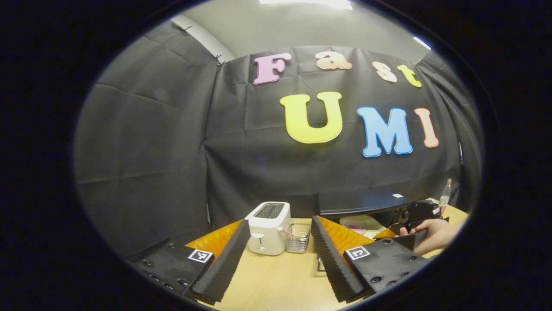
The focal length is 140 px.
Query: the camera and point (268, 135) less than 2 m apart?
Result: yes
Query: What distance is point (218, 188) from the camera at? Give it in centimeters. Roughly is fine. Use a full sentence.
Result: Point (218, 188) has a depth from the camera of 79 cm.
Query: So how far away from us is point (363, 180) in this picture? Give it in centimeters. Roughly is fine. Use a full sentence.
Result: From where the picture was taken, point (363, 180) is about 63 cm away.
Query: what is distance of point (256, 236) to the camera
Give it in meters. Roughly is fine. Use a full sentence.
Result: Measured from the camera, point (256, 236) is 0.37 m away.
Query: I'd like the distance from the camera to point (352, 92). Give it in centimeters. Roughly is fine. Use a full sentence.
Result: Point (352, 92) lies at roughly 66 cm from the camera.
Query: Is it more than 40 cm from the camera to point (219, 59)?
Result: yes
